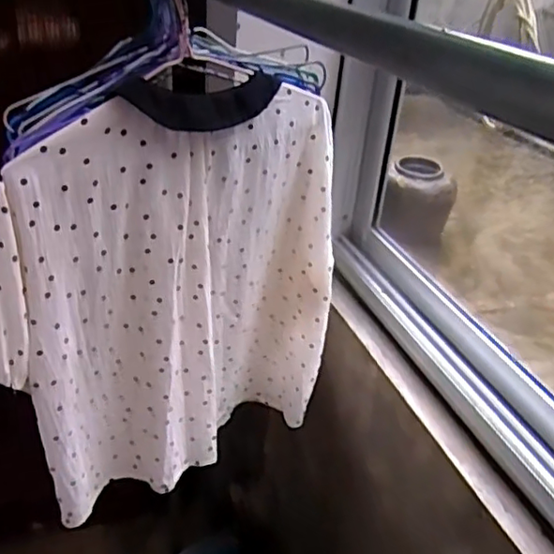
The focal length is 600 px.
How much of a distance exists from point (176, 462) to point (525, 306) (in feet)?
6.68

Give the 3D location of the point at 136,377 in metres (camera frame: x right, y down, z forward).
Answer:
(-0.184, 0.131, 0.792)

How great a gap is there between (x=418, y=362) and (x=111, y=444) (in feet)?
1.52

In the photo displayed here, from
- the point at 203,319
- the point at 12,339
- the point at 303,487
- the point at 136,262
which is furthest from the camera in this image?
the point at 303,487

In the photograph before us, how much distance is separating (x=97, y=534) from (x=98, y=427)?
873 mm

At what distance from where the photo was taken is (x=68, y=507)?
0.80m

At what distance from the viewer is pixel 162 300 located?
747mm

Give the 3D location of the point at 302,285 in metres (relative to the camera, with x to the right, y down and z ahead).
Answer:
(0.037, 0.012, 0.887)

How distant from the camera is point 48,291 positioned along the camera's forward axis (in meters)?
0.65

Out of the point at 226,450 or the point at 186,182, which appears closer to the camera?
the point at 186,182

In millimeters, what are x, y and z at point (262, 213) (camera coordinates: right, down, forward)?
(-19, -86, 805)

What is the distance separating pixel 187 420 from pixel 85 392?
16.7 cm

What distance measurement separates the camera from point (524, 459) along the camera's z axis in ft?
2.43

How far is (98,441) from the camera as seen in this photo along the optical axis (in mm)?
828

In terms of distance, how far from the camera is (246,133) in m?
0.71

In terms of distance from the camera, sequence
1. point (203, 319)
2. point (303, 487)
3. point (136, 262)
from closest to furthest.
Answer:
point (136, 262), point (203, 319), point (303, 487)

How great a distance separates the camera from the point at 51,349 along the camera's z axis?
67.5 centimetres

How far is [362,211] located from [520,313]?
1668 mm

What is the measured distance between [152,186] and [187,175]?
43mm

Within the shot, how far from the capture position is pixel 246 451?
4.781ft

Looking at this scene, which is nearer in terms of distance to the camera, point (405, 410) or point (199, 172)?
point (199, 172)

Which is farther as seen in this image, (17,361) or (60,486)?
(60,486)

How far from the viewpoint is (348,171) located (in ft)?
3.59
